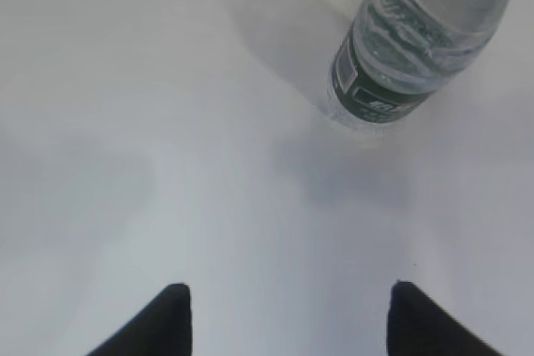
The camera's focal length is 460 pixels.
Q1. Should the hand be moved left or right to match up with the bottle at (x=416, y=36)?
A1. right

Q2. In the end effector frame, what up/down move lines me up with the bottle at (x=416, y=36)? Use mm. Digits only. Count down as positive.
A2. -65

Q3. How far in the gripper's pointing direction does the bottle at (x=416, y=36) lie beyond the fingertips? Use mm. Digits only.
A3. 97

